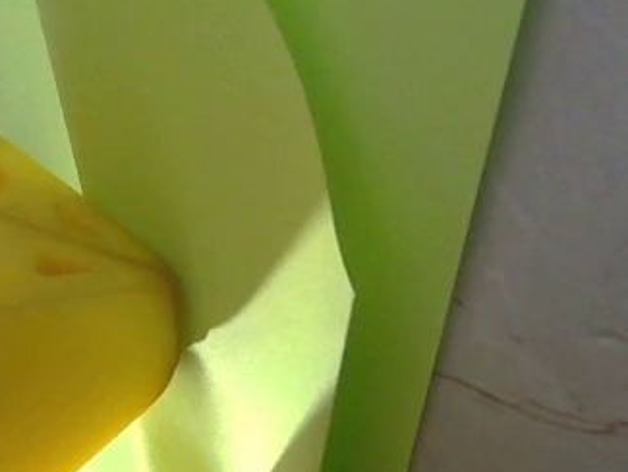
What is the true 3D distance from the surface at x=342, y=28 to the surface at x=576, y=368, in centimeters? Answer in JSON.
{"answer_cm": 3.5}

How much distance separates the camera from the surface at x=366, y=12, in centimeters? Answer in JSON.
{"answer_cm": 6.7}

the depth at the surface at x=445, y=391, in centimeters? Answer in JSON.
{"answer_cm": 7.2}

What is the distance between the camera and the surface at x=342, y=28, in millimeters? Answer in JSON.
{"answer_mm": 69}

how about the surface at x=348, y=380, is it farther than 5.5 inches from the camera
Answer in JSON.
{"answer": false}

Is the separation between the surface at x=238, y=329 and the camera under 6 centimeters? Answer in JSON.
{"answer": false}

